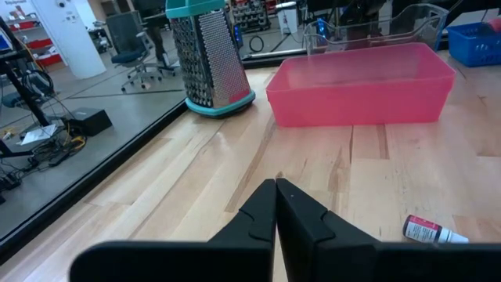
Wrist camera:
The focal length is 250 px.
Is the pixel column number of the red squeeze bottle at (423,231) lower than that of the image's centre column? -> no
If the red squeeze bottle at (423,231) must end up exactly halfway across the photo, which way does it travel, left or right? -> left
